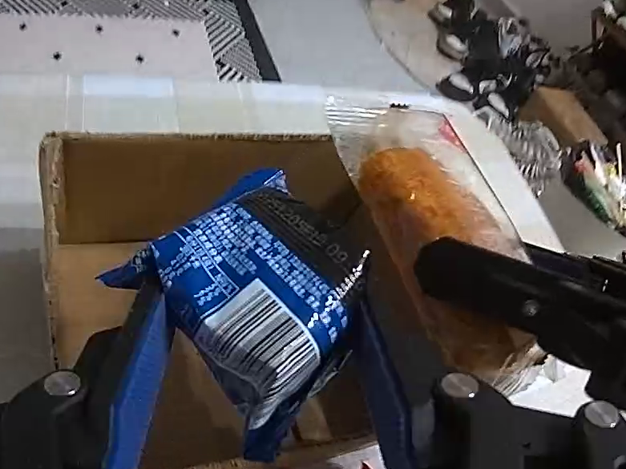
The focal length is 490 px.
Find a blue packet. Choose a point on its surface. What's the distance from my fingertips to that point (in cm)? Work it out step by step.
Where the fingertips would meet: at (262, 297), depth ≈ 13.1 cm
Blue packet: at (260, 280), depth ≈ 11.0 cm
Forward = object depth - fingertip depth = 11.0 - 13.1 = -2.1 cm
Right of the fingertips ≈ -0.1 cm
Down from the fingertips ≈ -0.9 cm
Distance = √(forward² + right² + down²) = √((-2.1)² + (-0.1)² + (-0.9)²) = 2.3 cm
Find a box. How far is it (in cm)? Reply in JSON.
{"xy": [113, 193], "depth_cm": 29.8}
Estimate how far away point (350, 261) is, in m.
0.116
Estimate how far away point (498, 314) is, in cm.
13.5
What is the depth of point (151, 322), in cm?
9.5
